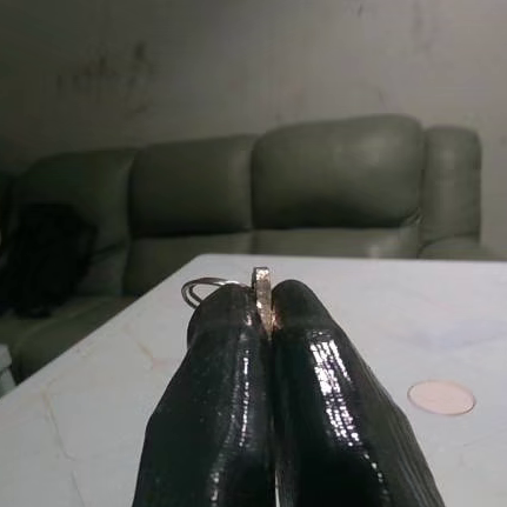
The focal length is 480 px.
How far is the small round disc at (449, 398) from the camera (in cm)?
36.2
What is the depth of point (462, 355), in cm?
44.3
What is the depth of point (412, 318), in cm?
53.5
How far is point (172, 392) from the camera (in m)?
0.068
